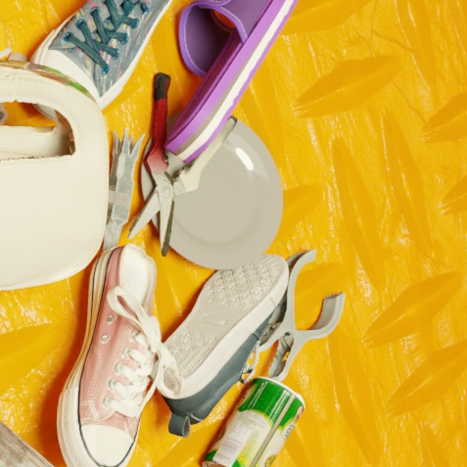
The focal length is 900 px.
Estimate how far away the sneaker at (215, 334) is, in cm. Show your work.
Edge pixels: (284, 258), (168, 428)
Real size parallel to the image plane ≈ 21.9 cm
Apparent size = √((284 − 168)² + (428 − 258)²) = 206 px
Distance = focal length × real size / apparent size = 900 × 21.9 / 206 = 95.7 cm
